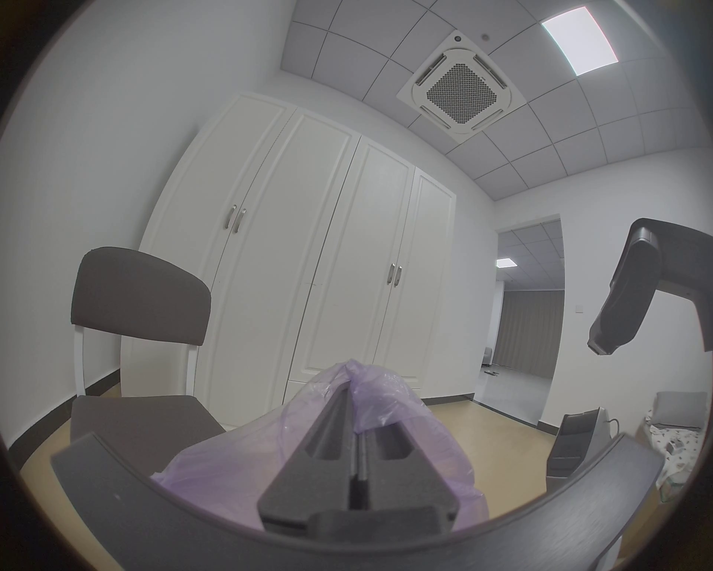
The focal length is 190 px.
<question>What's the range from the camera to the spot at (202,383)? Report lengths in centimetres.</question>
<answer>It's 62.3 cm away.</answer>
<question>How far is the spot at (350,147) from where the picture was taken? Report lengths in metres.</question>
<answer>Somewhere near 0.912 m.</answer>
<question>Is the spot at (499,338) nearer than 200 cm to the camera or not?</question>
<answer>Nope.</answer>
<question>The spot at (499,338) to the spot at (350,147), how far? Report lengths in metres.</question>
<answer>I get 6.261 m.</answer>
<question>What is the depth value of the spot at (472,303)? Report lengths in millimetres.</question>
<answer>Depth: 2096 mm.</answer>
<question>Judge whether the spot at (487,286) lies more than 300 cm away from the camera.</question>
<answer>Nope.</answer>
